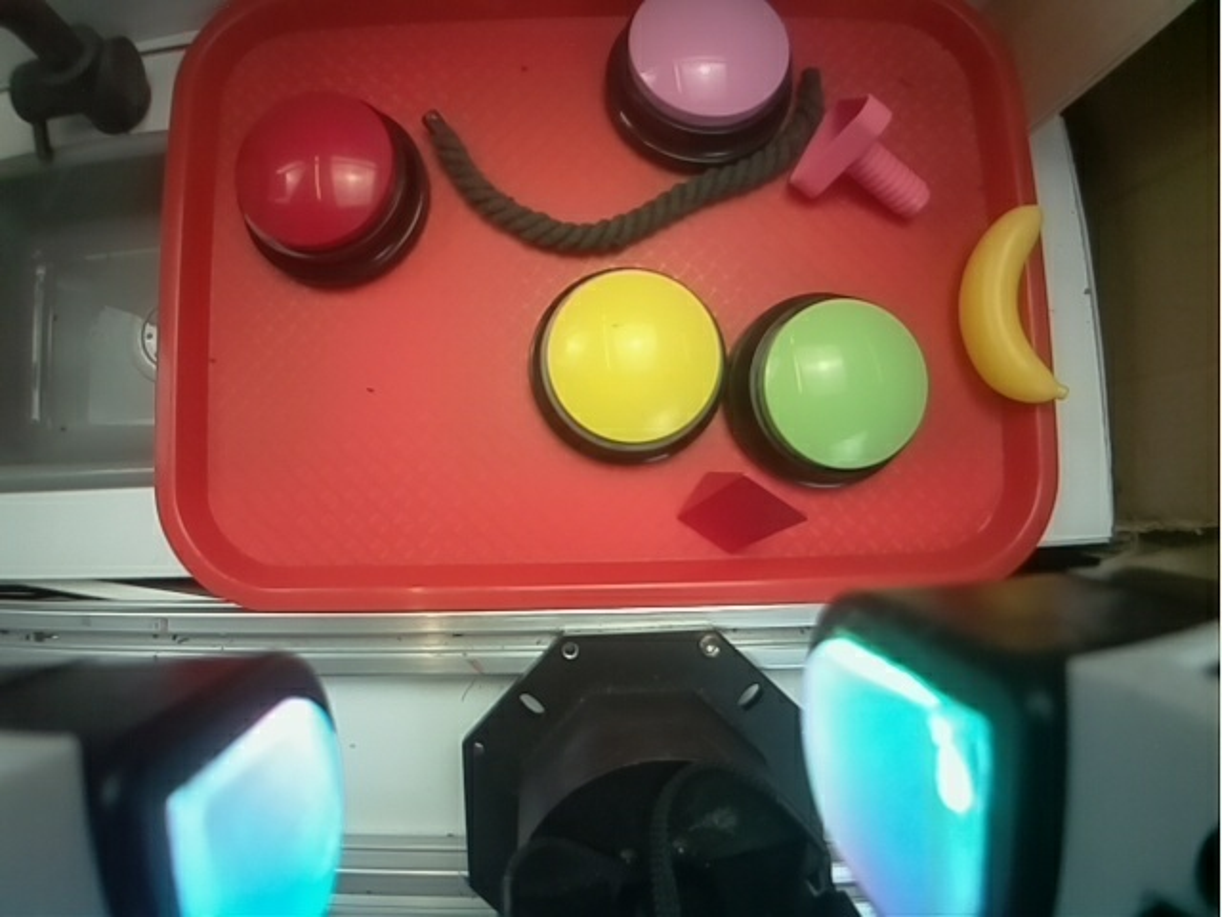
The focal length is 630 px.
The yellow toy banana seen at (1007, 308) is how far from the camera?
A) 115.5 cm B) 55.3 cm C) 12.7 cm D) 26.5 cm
D)
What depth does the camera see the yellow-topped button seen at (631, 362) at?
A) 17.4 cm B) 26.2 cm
B)
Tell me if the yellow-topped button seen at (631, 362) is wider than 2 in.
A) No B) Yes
B)
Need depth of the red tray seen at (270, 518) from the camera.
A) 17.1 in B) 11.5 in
B)
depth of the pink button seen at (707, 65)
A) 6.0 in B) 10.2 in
B)
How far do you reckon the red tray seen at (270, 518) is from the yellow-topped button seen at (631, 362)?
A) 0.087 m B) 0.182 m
B)
